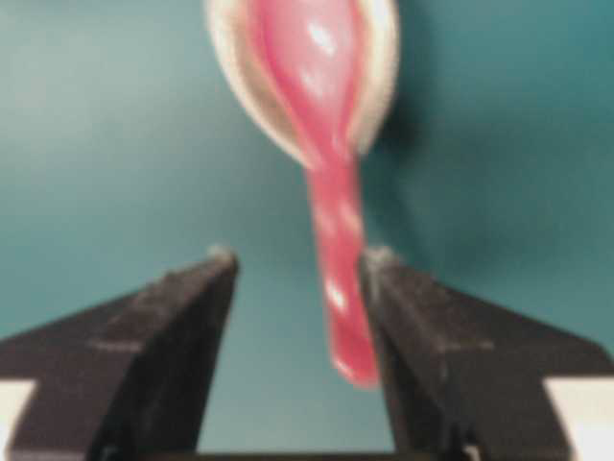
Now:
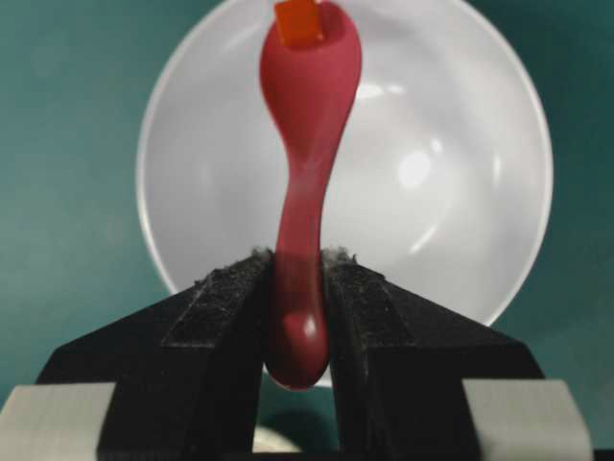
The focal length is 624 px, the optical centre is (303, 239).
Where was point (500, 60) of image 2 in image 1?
out of view
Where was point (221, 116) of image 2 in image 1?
out of view
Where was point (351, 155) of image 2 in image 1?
out of view
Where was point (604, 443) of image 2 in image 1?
out of view
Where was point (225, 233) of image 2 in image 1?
out of view
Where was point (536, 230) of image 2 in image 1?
out of view
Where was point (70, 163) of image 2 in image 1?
out of view
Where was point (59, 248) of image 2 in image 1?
out of view
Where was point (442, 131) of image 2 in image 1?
out of view
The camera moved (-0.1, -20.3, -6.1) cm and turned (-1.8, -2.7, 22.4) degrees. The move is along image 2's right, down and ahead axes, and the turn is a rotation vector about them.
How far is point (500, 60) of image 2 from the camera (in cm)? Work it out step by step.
In image 1: out of view, so can't triangulate
Depth by eye ~ 21.2 cm
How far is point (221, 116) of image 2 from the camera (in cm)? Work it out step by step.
In image 1: out of view, so can't triangulate
Depth by eye ~ 26.7 cm
